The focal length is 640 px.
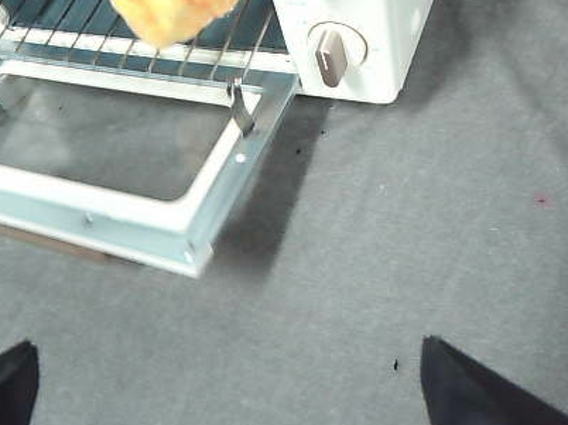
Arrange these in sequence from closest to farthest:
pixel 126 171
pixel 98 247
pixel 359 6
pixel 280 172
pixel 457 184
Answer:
1. pixel 359 6
2. pixel 98 247
3. pixel 457 184
4. pixel 280 172
5. pixel 126 171

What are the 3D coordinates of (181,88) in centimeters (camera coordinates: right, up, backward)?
(-7.5, 9.1, -46.1)

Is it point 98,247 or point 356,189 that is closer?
point 98,247

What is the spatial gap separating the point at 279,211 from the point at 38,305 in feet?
0.59

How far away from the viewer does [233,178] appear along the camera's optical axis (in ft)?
1.31

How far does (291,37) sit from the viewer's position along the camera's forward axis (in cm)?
39.5

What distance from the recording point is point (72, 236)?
38.8cm

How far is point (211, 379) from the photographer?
1.248 feet

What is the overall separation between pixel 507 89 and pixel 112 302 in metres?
0.30

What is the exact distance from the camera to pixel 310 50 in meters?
0.40

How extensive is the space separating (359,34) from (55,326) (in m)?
0.27

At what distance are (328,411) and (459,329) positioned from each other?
0.09 metres

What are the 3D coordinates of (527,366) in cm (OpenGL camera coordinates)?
(12.7, -8.1, -35.0)

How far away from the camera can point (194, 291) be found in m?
0.41

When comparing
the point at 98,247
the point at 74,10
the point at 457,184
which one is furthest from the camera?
the point at 74,10

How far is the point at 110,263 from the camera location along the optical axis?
437 mm

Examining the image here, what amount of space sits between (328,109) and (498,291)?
175mm

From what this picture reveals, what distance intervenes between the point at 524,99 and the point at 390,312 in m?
0.17

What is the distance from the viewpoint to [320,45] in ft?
1.22

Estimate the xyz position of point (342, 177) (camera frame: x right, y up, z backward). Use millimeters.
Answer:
(39, 24, -434)

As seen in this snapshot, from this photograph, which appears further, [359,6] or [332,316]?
[332,316]

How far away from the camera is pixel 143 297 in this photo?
1.373 ft

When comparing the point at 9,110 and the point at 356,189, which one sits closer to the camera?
the point at 356,189
